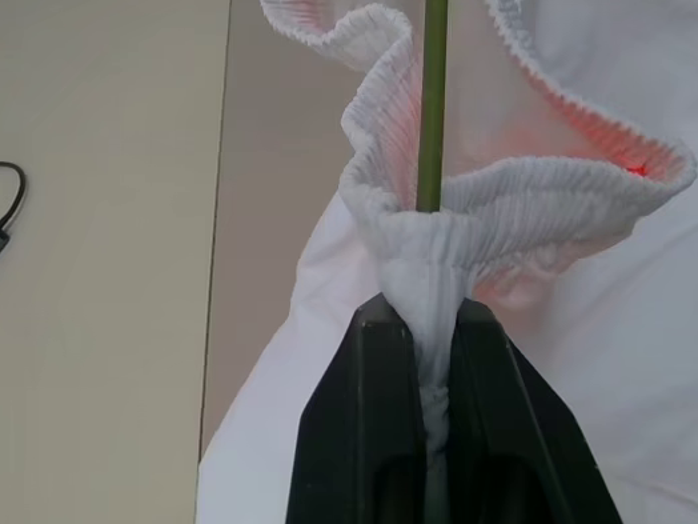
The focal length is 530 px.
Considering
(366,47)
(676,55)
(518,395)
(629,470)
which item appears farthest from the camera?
(676,55)

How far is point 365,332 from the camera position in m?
0.072

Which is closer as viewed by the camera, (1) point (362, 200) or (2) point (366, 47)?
(1) point (362, 200)

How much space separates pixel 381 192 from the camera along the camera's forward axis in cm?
8.4

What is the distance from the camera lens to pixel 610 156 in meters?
0.106

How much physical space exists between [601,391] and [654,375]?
23mm

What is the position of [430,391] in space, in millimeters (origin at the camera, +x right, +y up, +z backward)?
(11, -18, -72)

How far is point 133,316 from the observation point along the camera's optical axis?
1.111ft

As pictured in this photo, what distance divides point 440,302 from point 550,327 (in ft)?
0.591

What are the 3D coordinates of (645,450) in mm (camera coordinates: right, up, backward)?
(119, -76, -202)

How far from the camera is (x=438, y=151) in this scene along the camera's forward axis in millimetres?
89

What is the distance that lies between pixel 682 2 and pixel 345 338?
1.070ft

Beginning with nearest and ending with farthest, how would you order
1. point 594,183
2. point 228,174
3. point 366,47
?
point 594,183 < point 366,47 < point 228,174

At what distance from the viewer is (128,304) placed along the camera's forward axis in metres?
0.346

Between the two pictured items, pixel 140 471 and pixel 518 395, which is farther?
pixel 140 471

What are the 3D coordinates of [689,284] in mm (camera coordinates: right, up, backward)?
(149, -10, -223)

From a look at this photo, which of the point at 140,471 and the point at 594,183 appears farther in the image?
the point at 140,471

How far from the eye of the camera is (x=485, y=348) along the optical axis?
7.0 centimetres

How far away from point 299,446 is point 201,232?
0.303 metres

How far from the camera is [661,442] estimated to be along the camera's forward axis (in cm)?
20.1

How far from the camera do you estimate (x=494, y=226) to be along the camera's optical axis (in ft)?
0.285

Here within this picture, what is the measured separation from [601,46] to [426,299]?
276 millimetres
